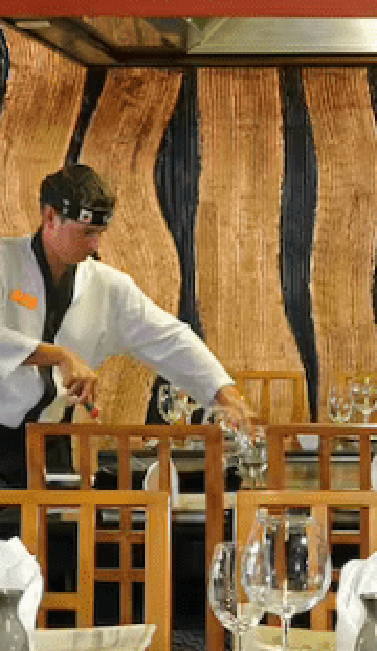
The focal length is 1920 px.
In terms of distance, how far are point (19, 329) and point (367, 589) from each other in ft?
11.0

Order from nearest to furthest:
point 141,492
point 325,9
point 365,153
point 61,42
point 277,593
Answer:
point 277,593 < point 141,492 < point 325,9 < point 61,42 < point 365,153

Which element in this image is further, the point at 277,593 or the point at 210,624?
the point at 210,624

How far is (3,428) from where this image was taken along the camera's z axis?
5868 millimetres

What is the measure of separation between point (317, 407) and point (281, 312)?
38 centimetres

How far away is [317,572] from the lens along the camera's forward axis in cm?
243

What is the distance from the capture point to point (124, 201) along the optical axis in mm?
7264

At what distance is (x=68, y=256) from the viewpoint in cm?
578

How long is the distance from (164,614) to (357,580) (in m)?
0.42

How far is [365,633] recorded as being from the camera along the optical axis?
7.90 ft

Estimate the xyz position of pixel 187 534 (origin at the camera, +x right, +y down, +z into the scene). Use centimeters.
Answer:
(0, 45, 408)

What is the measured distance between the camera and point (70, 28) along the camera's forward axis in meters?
5.63

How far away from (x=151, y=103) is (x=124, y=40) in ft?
3.56

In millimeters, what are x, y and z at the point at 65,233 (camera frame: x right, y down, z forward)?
(-363, -273, 5715)

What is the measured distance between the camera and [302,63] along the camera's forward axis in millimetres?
7001

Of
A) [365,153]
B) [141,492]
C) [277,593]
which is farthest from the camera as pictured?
[365,153]

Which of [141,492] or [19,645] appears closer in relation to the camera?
[19,645]

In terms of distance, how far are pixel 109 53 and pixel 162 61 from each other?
0.40m

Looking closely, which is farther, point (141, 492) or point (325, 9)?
point (325, 9)

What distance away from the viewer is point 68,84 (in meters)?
7.22

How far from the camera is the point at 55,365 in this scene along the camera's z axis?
541 cm

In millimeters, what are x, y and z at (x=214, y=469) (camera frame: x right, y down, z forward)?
(49, 270, 3581)

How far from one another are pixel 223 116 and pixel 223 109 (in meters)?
0.02
